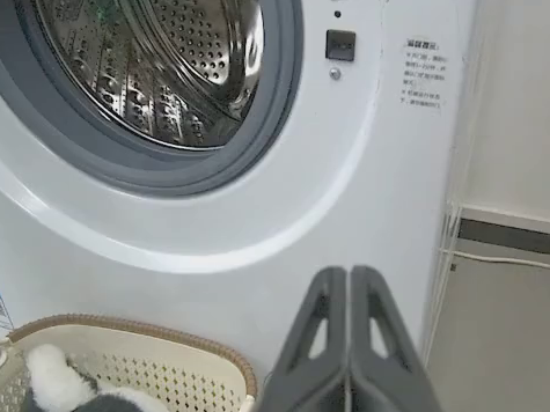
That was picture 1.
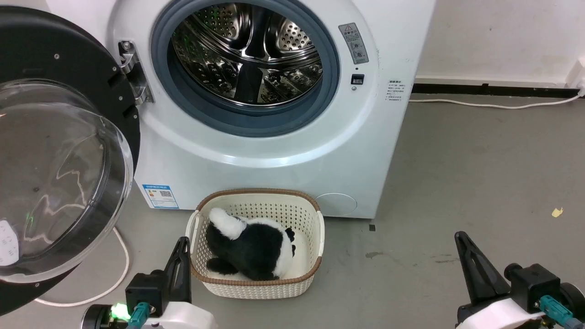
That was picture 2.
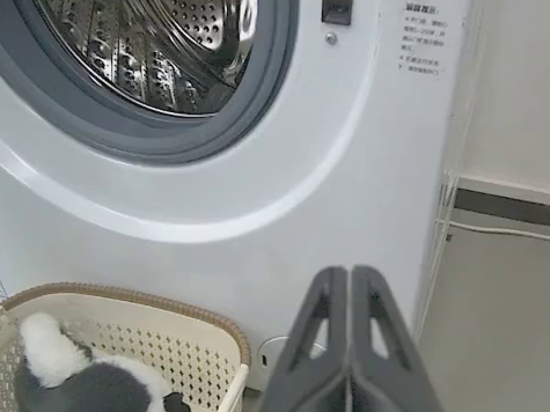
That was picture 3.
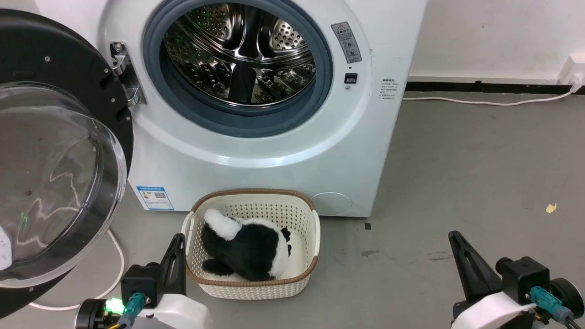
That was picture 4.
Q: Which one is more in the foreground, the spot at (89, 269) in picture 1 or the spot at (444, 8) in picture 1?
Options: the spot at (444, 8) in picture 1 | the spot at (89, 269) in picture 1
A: the spot at (444, 8) in picture 1
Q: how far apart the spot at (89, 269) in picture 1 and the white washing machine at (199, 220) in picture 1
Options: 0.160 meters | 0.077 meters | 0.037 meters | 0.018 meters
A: 0.160 meters
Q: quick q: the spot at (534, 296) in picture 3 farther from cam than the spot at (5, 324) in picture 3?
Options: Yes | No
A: Yes
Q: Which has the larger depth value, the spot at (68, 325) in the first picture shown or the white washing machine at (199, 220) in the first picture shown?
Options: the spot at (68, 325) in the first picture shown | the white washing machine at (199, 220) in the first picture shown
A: the spot at (68, 325) in the first picture shown
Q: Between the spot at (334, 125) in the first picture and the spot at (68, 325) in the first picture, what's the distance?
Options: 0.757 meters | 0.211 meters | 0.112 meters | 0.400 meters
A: 0.400 meters
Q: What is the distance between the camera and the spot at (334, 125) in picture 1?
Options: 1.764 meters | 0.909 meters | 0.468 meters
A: 0.468 meters
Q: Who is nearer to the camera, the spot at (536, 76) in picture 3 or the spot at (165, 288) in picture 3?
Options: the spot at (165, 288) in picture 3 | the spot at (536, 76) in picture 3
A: the spot at (165, 288) in picture 3
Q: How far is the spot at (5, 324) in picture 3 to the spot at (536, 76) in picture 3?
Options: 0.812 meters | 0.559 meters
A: 0.812 meters
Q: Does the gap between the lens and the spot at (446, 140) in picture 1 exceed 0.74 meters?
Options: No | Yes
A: No
